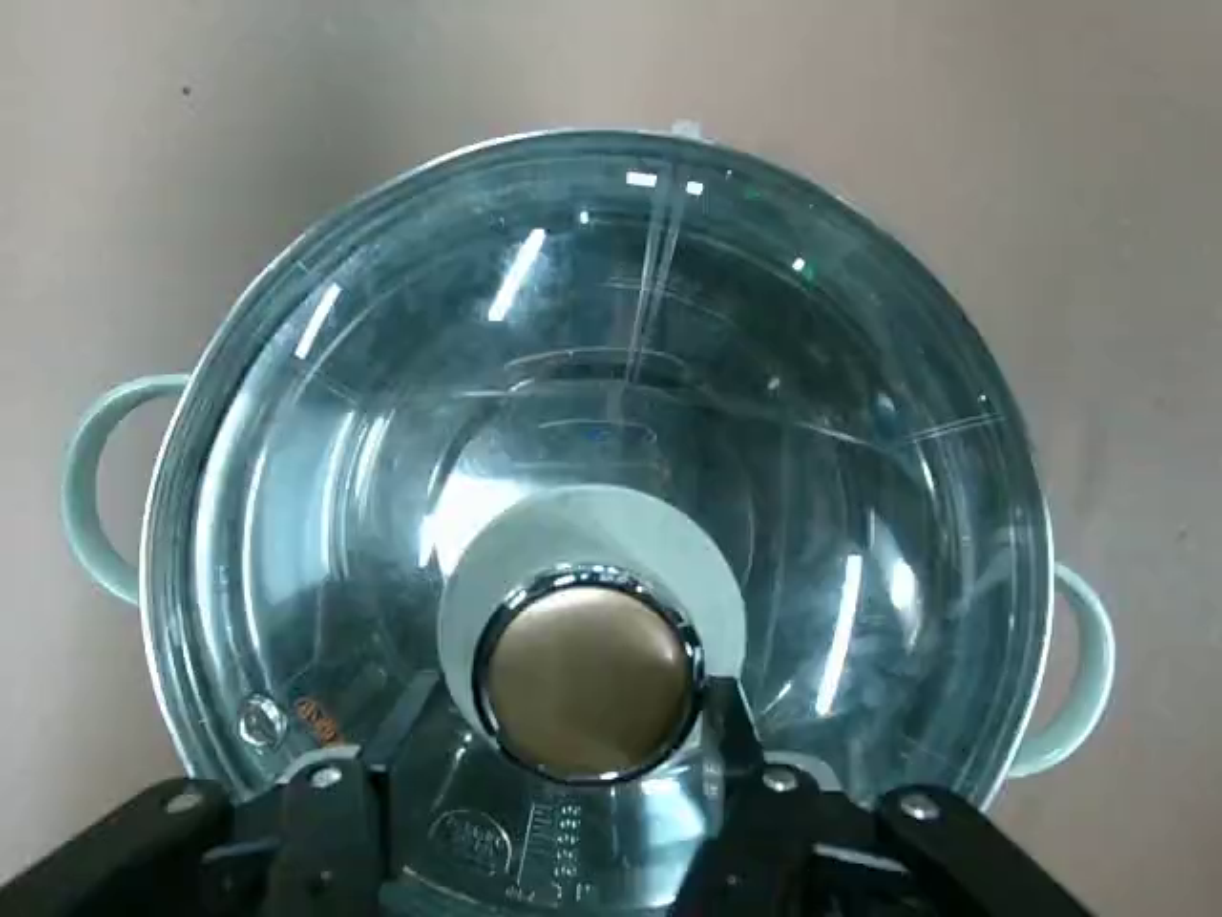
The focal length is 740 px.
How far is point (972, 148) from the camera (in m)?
0.320
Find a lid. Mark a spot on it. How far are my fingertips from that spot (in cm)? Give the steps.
Where the fingertips would meet: pixel (575, 709), depth ≈ 15.6 cm
Lid: pixel (600, 316), depth ≈ 20.1 cm
Ahead = object depth − fingertip depth = 20.1 − 15.6 = 4.5 cm
Right of the fingertips ≈ 0.5 cm
Down from the fingertips ≈ -9.2 cm
Distance = √(ahead² + right² + down²) = √(4.5² + 0.5² + (-9.2)²) = 10.3 cm
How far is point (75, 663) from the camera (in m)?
0.328
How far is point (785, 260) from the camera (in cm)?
19.1
